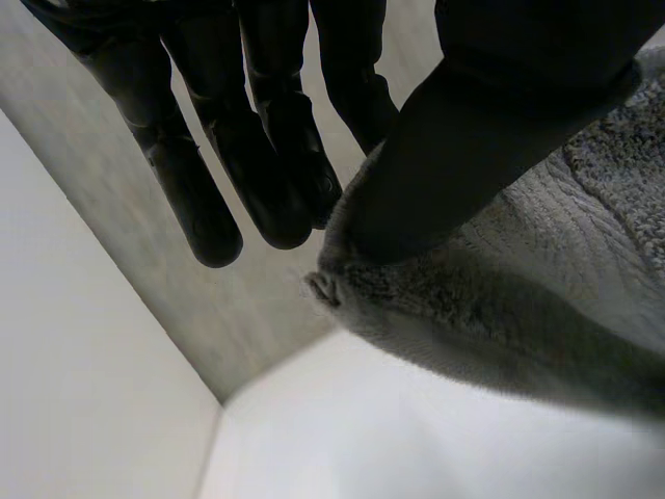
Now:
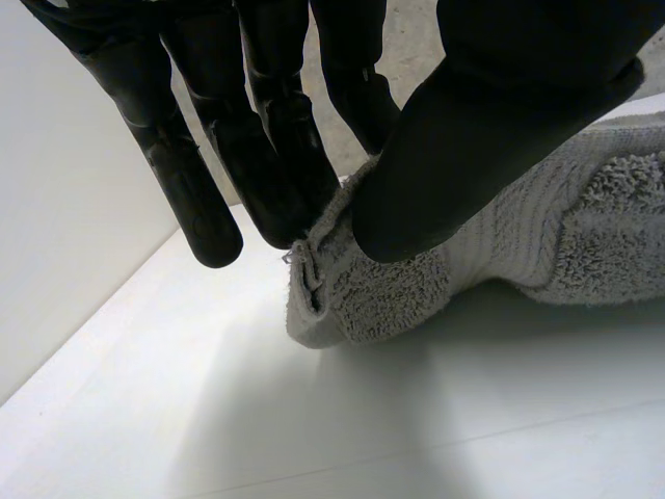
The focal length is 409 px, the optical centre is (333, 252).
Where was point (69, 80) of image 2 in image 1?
[112, 334]
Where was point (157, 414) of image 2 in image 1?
out of view
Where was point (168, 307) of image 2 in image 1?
out of view
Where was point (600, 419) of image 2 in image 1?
out of view
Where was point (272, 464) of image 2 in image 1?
out of view
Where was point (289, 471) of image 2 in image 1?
out of view
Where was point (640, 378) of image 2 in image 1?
out of view
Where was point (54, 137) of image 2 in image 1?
[115, 392]
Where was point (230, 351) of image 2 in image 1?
out of view
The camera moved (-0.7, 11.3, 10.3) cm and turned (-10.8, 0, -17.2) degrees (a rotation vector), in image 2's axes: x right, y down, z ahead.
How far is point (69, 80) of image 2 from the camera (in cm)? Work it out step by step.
Match in image 1: (112, 334)
Lens distortion: small
Corrected for the turn = (112, 334) rotated by (10.8, 0, 17.2) degrees = (110, 189)
Shift in y = 189 - 80 = 109 px
Pixels from centre = 189 - 252 = -63 px
Depth = (focal length · move down - pixels from centre · move ahead) / shift = (409 · 11.3 - (-63) · 10.3) / 109 = (4621.7 - (-648.9)) / 109 = 5270.6 / 109 = 48.4 cm
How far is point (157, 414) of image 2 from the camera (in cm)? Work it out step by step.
Match in image 1: out of view, so can't triangulate
Estimated depth ≈ 23.8 cm
